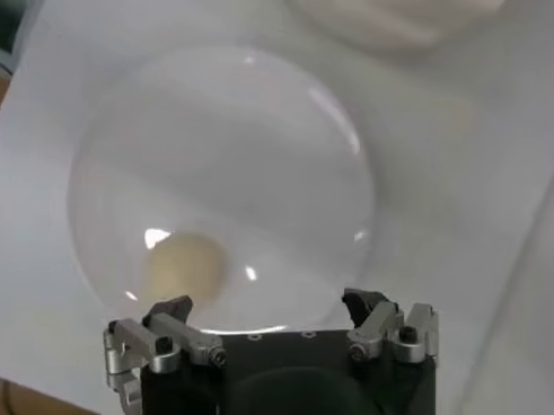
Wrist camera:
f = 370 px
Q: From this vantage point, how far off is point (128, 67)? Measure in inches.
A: 14.9 in
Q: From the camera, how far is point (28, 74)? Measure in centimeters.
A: 35.9 cm
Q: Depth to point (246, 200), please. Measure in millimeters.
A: 400 mm
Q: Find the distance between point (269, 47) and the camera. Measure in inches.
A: 15.9 in
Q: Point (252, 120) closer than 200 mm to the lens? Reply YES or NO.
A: NO
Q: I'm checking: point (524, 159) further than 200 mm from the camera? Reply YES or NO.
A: YES
